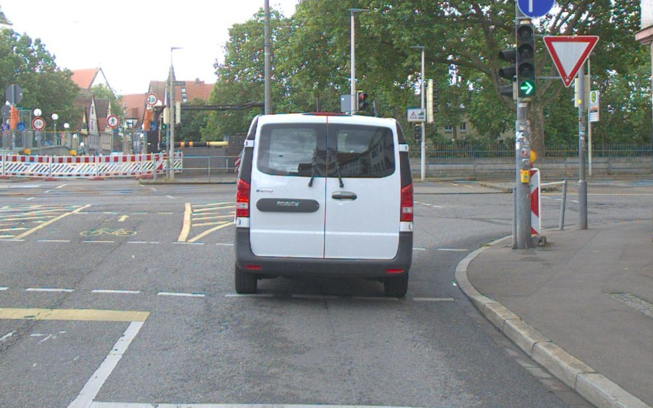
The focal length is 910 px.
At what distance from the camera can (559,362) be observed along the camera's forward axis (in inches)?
263

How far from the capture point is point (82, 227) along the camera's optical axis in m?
16.5

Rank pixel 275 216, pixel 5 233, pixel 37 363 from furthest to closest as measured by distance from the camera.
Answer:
pixel 5 233 → pixel 275 216 → pixel 37 363

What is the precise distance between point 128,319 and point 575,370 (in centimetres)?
385

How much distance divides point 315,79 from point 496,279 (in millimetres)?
34803

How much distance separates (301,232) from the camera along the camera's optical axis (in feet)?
28.9

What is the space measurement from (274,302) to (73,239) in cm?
653

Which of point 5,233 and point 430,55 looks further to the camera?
point 430,55

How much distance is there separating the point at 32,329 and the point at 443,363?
11.3 ft

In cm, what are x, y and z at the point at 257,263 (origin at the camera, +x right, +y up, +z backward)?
(-67, -54, -871)

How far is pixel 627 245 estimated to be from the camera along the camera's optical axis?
1369 centimetres

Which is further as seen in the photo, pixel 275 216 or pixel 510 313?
pixel 275 216

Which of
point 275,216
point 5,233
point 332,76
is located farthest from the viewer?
point 332,76

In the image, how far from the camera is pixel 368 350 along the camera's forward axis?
7.12 metres

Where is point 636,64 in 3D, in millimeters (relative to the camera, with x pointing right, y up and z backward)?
(17803, 7640, -52046)

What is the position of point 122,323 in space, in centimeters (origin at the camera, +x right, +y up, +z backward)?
(-179, -99, -798)

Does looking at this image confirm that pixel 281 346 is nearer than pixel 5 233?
Yes

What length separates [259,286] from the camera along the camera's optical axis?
946 cm

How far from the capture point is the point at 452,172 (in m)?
39.2

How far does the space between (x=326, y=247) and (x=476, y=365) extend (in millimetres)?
2466

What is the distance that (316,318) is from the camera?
840cm

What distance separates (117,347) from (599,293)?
5.17m

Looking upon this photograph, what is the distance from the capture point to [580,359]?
21.2 feet
